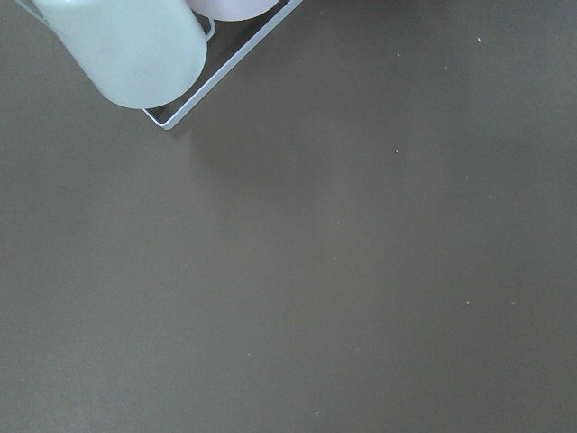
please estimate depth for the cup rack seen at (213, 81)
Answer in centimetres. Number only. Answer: 33.5
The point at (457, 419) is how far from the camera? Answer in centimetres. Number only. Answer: 33.4
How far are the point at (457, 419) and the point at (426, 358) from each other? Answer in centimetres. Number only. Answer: 5.4
